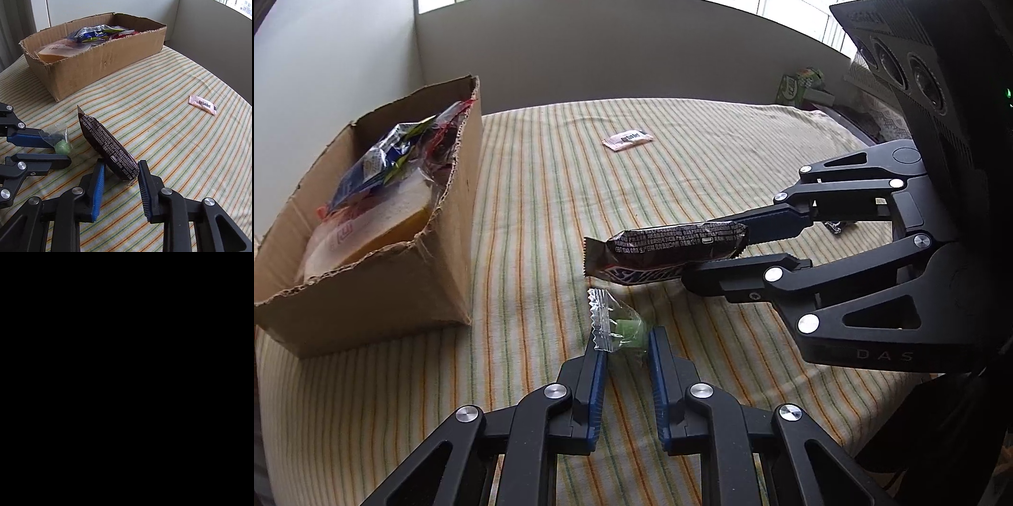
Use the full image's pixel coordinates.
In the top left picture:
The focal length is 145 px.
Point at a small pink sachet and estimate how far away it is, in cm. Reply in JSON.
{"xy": [202, 104], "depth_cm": 18.8}
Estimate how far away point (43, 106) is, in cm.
17.6
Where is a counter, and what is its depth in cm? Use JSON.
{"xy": [201, 166], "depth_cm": 13.8}
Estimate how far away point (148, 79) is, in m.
0.213
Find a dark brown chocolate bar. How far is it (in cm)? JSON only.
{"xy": [106, 146], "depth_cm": 11.0}
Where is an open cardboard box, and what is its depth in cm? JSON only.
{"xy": [100, 58], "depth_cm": 17.8}
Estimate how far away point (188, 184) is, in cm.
12.6
